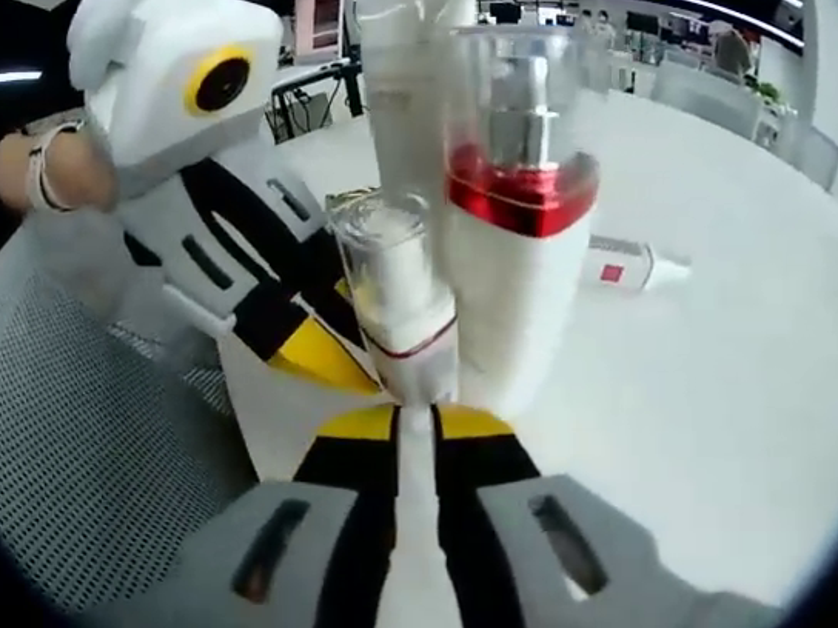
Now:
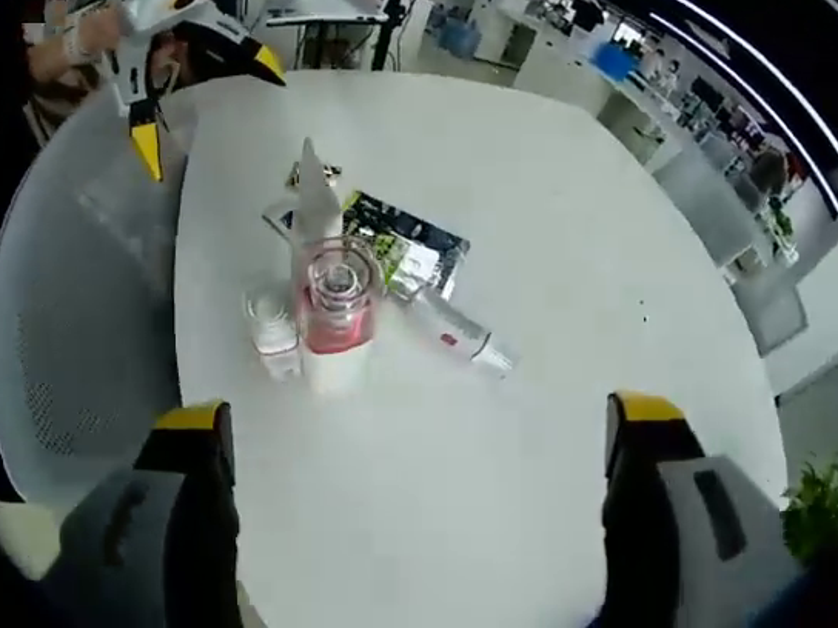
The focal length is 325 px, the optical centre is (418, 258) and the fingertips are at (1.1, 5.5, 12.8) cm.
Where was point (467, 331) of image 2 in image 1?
[627, 251]
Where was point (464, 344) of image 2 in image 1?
[630, 270]
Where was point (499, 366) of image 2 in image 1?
[676, 277]
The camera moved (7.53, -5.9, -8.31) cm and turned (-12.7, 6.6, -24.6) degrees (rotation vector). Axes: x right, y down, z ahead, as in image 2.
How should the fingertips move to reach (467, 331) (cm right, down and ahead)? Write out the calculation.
In image 1: (627, 251)
Lens distortion: too large to triangulate
Depth ≈ 29.0 cm
Right of the camera ≈ 4.5 cm
Down from the camera ≈ 6.7 cm
From the fingertips = (right, down, depth) − fingertips = (4.5, 6.7, 29.0) − (1.1, 5.5, 12.8) = (3.4, 1.2, 16.2) cm
Would closing now pinch that exact spot? no
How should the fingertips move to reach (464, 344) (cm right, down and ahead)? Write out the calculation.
In image 1: (630, 270)
Lens distortion: too large to triangulate
Depth ≈ 29.0 cm
Right of the camera ≈ 4.2 cm
Down from the camera ≈ 7.9 cm
From the fingertips = (right, down, depth) − fingertips = (4.2, 7.9, 29.0) − (1.1, 5.5, 12.8) = (3.1, 2.4, 16.2) cm
Would closing now pinch that exact spot? no
